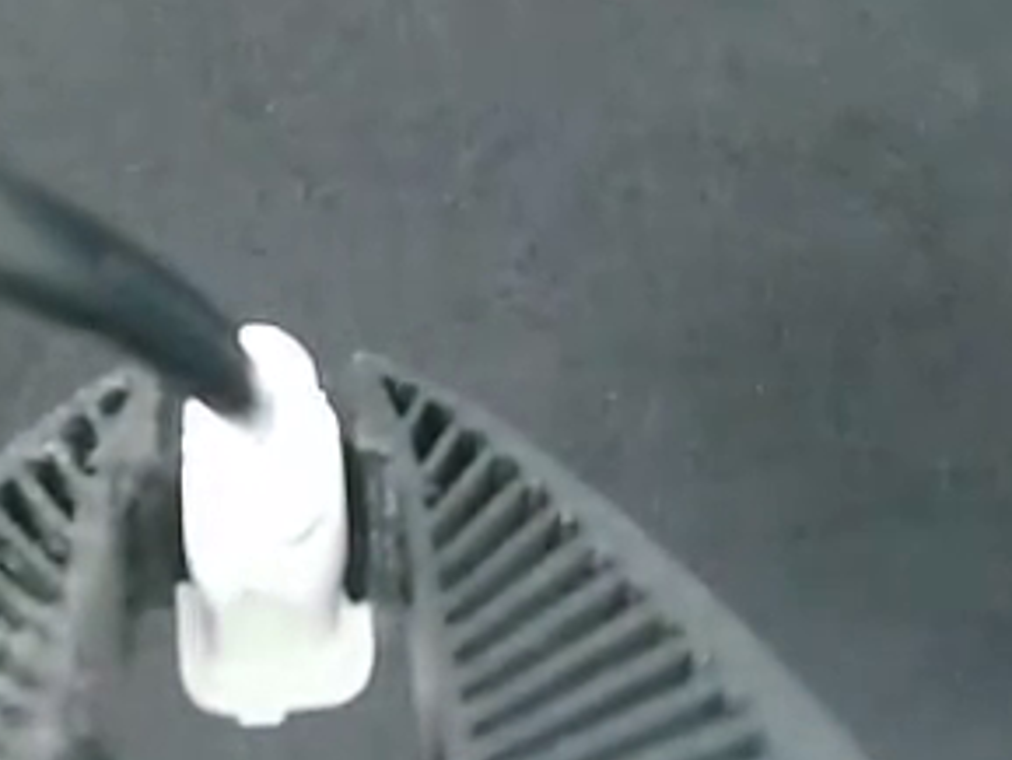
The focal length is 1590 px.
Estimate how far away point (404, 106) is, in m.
0.255
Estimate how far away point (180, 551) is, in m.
0.120
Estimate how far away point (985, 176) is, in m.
0.252
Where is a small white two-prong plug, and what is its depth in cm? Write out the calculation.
Position in the image: (264, 551)
Opposite edges: (182, 531), (350, 517)
Size in pixels = sqrt((350 - 182)^2 + (531 - 517)^2) = 169 px
True size: about 1.2 cm
Depth = focal length * true size / size in pixels = 1590 * 1.2 / 169 = 11.3 cm
